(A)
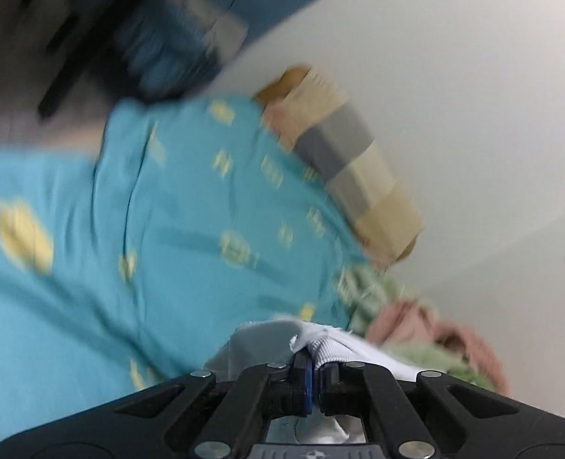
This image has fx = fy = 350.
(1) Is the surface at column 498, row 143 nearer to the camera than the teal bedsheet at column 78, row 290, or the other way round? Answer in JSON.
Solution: {"value": "teal bedsheet at column 78, row 290"}
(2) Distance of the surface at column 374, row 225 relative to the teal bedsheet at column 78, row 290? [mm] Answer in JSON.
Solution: {"value_mm": 1041}
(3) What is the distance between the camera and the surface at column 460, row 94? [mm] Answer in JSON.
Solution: {"value_mm": 1188}
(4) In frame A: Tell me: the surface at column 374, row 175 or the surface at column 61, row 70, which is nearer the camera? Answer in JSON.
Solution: {"value": "surface at column 61, row 70"}
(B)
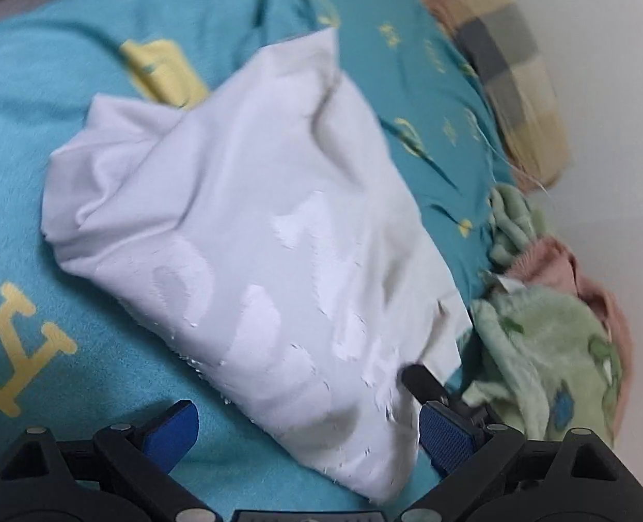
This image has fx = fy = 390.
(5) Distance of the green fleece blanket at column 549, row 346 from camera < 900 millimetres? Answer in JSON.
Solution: {"value": true}
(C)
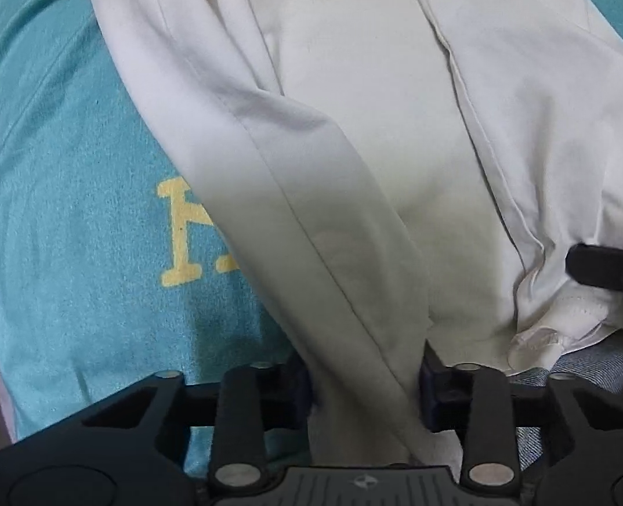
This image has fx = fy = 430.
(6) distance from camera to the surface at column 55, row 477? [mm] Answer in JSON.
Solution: {"value_mm": 53}
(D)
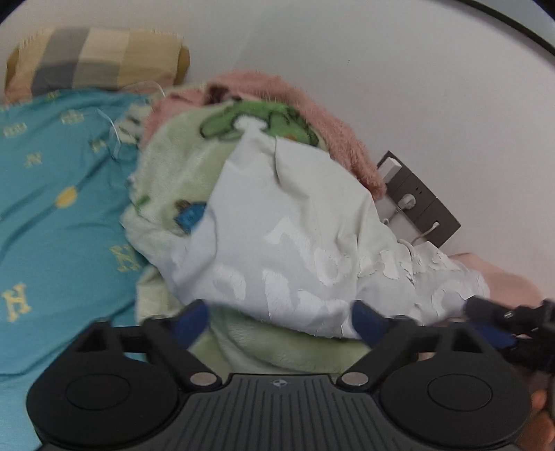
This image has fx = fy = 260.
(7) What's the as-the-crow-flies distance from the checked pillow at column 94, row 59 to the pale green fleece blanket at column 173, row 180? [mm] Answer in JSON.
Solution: {"value_mm": 795}
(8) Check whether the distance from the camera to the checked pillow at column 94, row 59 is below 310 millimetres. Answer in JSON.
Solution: {"value": false}
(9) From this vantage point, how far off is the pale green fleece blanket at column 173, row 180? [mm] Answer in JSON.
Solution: {"value_mm": 290}
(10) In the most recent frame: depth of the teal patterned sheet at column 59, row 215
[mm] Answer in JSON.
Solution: {"value_mm": 321}
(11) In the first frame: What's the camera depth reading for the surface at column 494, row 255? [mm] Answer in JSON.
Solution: {"value_mm": 1405}
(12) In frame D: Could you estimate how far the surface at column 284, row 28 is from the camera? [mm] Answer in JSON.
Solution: {"value_mm": 810}
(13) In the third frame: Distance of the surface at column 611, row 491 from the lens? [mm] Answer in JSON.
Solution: {"value_mm": 44}
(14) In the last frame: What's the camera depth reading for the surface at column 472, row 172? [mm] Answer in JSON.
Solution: {"value_mm": 425}
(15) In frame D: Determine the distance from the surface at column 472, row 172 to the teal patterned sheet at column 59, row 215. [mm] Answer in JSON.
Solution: {"value_mm": 803}
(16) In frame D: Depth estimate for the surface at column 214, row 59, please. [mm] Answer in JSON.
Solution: {"value_mm": 996}
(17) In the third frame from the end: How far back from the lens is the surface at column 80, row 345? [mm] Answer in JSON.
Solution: {"value_mm": 139}
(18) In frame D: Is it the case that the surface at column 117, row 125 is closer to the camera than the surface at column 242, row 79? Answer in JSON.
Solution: {"value": false}
